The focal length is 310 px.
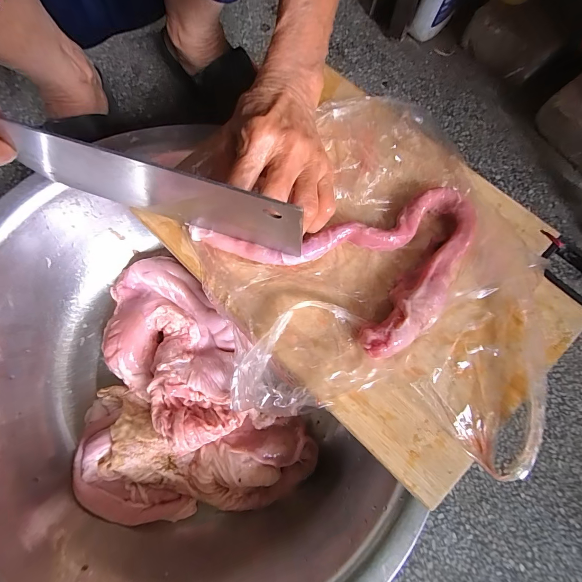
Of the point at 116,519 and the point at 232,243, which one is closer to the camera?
the point at 232,243

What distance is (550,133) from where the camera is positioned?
0.459 m

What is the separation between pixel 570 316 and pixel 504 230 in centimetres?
8.1

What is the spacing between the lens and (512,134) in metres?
0.476

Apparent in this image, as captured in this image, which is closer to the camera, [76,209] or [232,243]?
[232,243]

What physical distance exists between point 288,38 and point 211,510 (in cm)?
45.1

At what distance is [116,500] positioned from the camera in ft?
0.985

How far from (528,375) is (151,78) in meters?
0.598

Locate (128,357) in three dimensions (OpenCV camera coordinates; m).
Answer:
(-0.173, 0.071, 0.327)

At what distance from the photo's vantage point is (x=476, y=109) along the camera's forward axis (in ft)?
1.589

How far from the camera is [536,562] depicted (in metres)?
0.326

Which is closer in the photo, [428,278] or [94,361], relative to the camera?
[428,278]

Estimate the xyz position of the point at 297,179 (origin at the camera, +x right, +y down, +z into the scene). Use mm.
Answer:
(4, -76, 219)

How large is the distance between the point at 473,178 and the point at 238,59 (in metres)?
0.321

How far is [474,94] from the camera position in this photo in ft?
1.605

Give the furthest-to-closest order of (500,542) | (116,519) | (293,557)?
(500,542), (116,519), (293,557)

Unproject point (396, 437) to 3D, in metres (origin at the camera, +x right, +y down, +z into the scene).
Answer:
(0.075, 0.105, 0.223)

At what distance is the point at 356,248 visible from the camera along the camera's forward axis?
0.260m

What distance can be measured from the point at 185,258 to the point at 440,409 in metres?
0.225

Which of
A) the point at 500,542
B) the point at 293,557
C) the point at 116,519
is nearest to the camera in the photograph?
the point at 293,557

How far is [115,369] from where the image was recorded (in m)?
0.328

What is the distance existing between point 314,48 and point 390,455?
0.308 metres

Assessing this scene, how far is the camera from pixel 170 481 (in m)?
0.301
